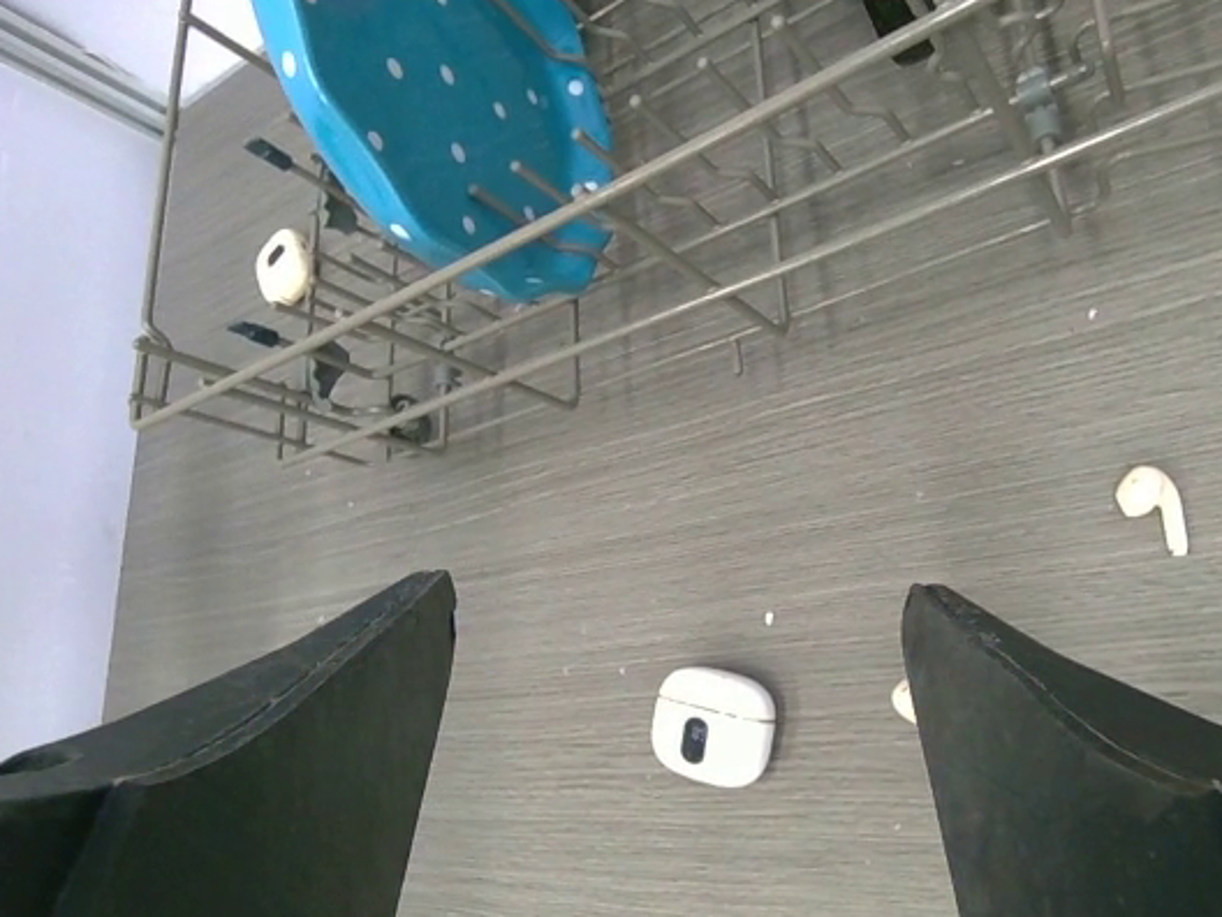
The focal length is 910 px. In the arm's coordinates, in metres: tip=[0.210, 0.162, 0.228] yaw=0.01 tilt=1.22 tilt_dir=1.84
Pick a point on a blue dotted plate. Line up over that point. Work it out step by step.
Blue dotted plate: pixel (422, 91)
Spot straight below the gripper: (1034, 683)
Error right in the image ≈ -0.154 m
Error up in the image ≈ 0.208 m
Image right, in the arm's axes = (cos(yaw), sin(yaw)) = (cos(0.01), sin(0.01)) = (1.000, 0.010)
Image up, in the arm's axes = (-sin(yaw), cos(yaw)) = (-0.010, 1.000)
Move = error right · image right + error up · image up = -0.154 · (1.000, 0.010) + 0.208 · (-0.010, 1.000) = (-0.156, 0.206) m
Goal = tip + move = (0.210, 0.162) + (-0.156, 0.206) = (0.054, 0.368) m
Distance to move = √((-0.156)² + 0.206²) = 0.258 m
Lined up before moving (within 0.02 m)? 0.258 ≥ 0.02, so no
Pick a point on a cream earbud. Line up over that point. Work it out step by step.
Cream earbud: pixel (1146, 489)
Spot straight below the gripper: (1034, 683)
Error right in the image ≈ 0.045 m
Error up in the image ≈ 0.062 m
Image right, in the arm's axes = (cos(yaw), sin(yaw)) = (cos(0.01), sin(0.01)) = (1.000, 0.010)
Image up, in the arm's axes = (-sin(yaw), cos(yaw)) = (-0.010, 1.000)
Move = error right · image right + error up · image up = 0.045 · (1.000, 0.010) + 0.062 · (-0.010, 1.000) = (0.044, 0.062) m
Goal = tip + move = (0.210, 0.162) + (0.044, 0.062) = (0.254, 0.224) m
Distance to move = √(0.044² + 0.062²) = 0.076 m
Lined up before moving (within 0.02 m)? 0.076 ≥ 0.02, so no
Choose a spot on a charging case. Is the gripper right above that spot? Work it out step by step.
Charging case: pixel (716, 716)
Spot straight below the gripper: (1034, 683)
Error right in the image ≈ -0.118 m
Error up in the image ≈ -0.011 m
Image right, in the arm's axes = (cos(yaw), sin(yaw)) = (cos(0.01), sin(0.01)) = (1.000, 0.010)
Image up, in the arm's axes = (-sin(yaw), cos(yaw)) = (-0.010, 1.000)
Move = error right · image right + error up · image up = -0.118 · (1.000, 0.010) + (-0.011) · (-0.010, 1.000) = (-0.118, -0.012) m
Goal = tip + move = (0.210, 0.162) + (-0.118, -0.012) = (0.092, 0.150) m
Distance to move = √((-0.118)² + (-0.012)²) = 0.119 m
Lined up (within 0.02 m)? 0.119 ≥ 0.02, so no
